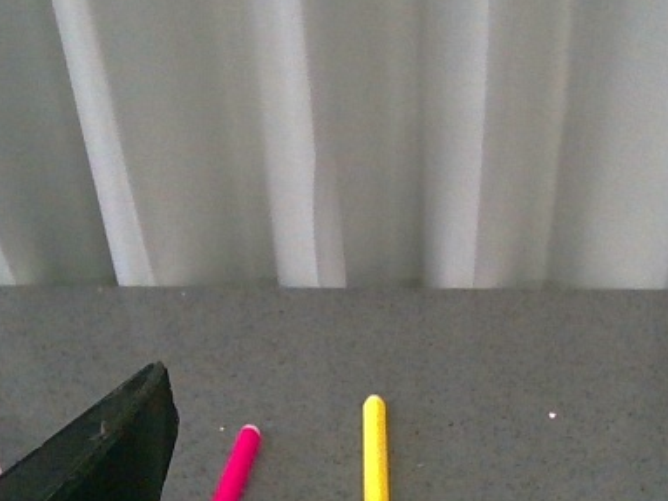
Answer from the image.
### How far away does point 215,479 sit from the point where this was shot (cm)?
46.8 cm.

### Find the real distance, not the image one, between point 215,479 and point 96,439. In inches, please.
16.1 in.

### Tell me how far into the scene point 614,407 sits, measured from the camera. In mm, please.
497 mm.

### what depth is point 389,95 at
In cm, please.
59.0 cm.

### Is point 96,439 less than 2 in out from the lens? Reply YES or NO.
NO.

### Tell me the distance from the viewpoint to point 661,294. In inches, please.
24.0 in.

